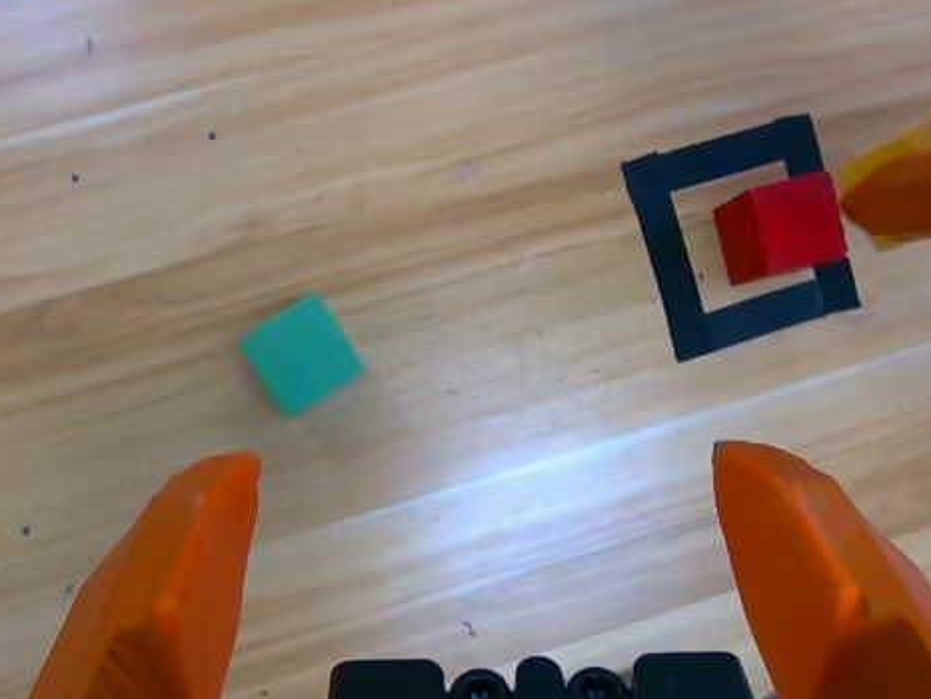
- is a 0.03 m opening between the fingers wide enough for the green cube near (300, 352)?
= no
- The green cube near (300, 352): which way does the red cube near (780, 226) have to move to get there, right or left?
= left
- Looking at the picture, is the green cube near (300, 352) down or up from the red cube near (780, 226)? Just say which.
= down
